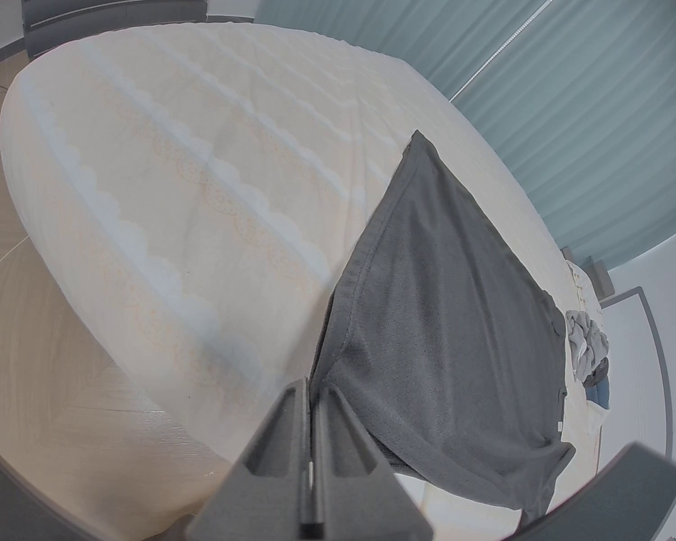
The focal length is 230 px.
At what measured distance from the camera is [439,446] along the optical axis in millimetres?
141

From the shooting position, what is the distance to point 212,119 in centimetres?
15.2

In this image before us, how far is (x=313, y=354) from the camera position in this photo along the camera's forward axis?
128 mm

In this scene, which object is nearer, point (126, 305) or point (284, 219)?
point (126, 305)

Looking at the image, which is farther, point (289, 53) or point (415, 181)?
point (289, 53)

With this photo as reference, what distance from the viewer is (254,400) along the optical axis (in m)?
0.105

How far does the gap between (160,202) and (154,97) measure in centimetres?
11.6

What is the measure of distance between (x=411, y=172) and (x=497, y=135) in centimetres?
146.0

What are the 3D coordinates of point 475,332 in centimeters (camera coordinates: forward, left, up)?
(21.2, -13.6, -6.1)

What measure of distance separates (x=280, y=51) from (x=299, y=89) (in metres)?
0.125

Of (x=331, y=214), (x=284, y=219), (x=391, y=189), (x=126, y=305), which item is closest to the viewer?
(x=126, y=305)

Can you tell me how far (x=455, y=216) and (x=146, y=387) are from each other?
1.090 feet

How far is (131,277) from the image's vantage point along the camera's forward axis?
0.092m

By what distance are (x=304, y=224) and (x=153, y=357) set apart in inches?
4.83

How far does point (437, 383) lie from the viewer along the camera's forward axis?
161mm

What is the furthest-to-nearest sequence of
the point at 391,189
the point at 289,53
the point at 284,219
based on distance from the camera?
the point at 289,53, the point at 391,189, the point at 284,219

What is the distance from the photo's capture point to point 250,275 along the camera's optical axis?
12.6 centimetres

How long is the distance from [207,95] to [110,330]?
20.6cm

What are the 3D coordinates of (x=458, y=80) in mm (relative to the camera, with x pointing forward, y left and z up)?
(1064, -740, 1095)

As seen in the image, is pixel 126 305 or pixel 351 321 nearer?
pixel 126 305

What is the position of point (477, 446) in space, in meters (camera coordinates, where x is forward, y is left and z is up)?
(0.162, -0.127, -0.154)

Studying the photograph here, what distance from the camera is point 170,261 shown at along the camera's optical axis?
4.09 inches

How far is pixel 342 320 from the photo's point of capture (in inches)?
5.25
